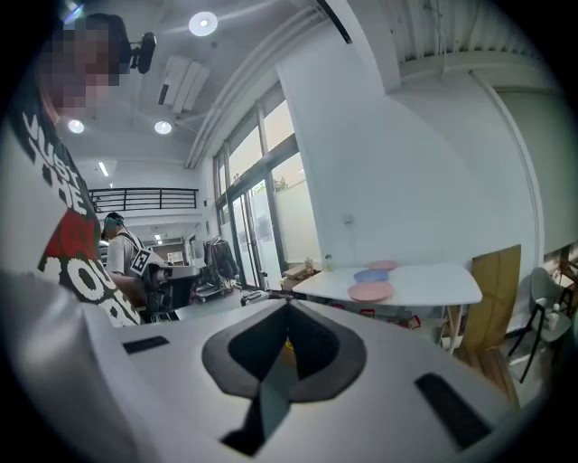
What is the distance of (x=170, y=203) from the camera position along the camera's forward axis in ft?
12.752

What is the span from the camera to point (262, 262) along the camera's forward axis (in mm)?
2745

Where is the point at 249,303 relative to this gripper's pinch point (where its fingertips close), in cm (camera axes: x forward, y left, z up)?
(120.8, 42.5, -70.5)

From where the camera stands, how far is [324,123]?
1324 millimetres

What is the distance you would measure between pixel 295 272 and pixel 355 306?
2.205ft

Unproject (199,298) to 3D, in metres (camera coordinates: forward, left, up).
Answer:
(2.797, 2.255, -1.657)

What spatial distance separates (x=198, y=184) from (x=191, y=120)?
238.6 centimetres

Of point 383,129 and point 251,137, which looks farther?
point 251,137

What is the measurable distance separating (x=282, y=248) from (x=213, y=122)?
4019mm

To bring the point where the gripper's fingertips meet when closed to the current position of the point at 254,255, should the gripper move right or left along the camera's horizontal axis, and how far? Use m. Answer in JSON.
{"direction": "left", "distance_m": 0.765}

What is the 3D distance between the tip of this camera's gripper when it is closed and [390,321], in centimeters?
104.4

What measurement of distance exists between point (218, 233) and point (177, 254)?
464.2cm

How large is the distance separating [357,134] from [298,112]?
3.133 feet

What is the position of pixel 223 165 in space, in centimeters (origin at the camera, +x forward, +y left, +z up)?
(376.4, 209.0, 205.0)

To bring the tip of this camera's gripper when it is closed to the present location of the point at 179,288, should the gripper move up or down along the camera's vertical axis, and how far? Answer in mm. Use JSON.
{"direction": "down", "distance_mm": 85}

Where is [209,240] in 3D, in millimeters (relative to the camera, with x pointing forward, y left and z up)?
(3581, 2344, -242)

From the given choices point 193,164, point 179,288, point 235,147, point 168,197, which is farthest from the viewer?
point 193,164

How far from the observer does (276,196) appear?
2.371m

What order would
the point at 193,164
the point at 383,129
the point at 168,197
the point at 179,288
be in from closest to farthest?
the point at 179,288
the point at 383,129
the point at 168,197
the point at 193,164

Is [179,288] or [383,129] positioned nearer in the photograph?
[179,288]

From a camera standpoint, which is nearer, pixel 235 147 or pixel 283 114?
pixel 283 114

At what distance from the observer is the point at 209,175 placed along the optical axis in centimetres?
404.0

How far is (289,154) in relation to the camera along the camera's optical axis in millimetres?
2073

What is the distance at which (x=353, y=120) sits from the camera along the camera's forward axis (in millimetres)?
1118

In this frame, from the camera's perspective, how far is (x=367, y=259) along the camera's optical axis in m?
1.203

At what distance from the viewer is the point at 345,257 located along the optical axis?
52.90 inches

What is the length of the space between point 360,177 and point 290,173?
126.8 cm
